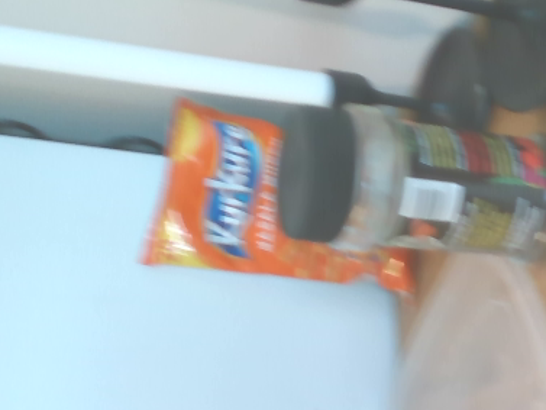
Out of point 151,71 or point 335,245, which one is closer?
point 335,245

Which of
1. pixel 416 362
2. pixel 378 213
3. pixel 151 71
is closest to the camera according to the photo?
pixel 378 213

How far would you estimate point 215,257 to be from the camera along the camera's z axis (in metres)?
0.565

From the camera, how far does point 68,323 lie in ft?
1.888

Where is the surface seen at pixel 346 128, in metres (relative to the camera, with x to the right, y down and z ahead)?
(0.031, -0.032, 0.371)

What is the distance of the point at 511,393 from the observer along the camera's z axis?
19.35 inches

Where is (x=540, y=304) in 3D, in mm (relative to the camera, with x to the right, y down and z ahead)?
(147, 55, 473)

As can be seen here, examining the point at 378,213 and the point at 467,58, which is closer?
the point at 378,213

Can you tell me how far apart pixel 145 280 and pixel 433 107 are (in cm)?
22.3

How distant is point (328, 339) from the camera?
601 millimetres

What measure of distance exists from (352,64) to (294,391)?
22.0cm

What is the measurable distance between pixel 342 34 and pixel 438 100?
7.3 centimetres

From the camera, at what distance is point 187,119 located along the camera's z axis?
0.548 metres

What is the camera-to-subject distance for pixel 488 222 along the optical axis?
39.9 centimetres

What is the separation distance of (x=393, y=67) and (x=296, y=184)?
0.224 m

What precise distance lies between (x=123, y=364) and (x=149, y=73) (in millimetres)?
195

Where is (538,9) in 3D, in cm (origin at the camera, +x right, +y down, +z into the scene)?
(13.9, -10.2, 46.3)

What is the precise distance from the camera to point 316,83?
501mm

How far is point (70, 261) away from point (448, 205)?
298 mm

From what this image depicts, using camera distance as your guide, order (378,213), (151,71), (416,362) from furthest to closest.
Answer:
1. (416,362)
2. (151,71)
3. (378,213)

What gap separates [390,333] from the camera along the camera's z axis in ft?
2.014

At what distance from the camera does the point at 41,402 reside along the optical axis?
1.814 feet
